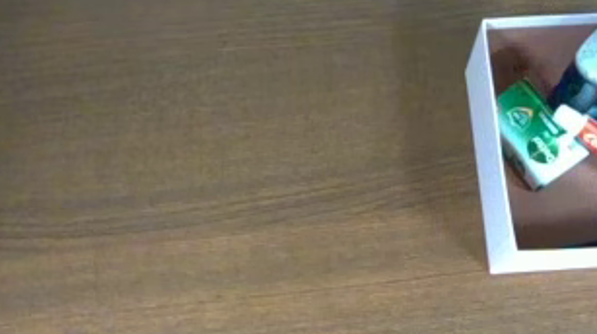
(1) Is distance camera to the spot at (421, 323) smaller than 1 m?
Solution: yes
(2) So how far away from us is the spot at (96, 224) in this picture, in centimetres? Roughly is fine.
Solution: about 57 cm
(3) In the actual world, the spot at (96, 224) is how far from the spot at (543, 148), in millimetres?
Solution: about 390 mm
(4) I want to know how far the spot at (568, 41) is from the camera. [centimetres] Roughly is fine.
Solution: about 51 cm
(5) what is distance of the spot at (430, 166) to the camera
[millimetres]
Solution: about 553 mm
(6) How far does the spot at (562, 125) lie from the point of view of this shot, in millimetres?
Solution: about 512 mm
